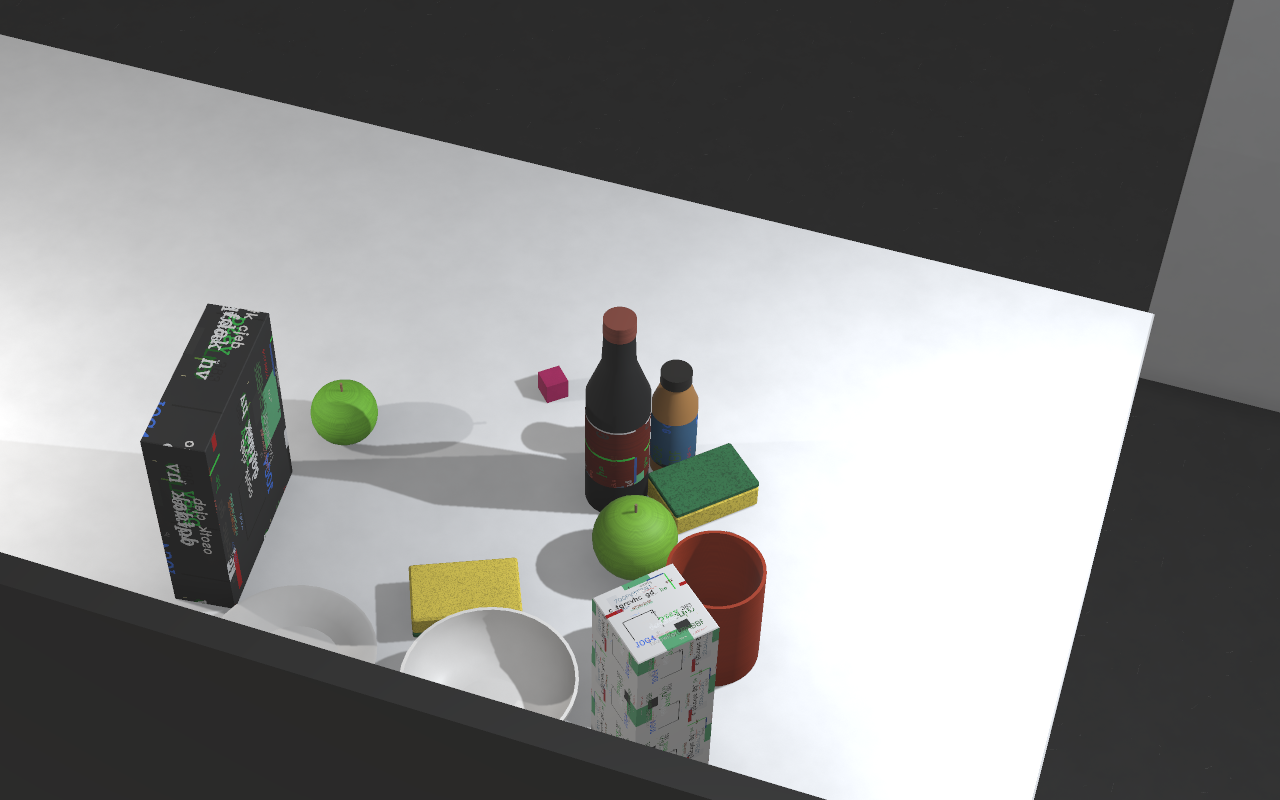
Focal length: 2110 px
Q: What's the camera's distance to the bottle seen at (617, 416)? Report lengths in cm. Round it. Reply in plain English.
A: The camera is separated from the bottle seen at (617, 416) by 189cm.
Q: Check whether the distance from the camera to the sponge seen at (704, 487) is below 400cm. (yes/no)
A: Yes.
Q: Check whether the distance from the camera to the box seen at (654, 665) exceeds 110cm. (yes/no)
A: Yes.
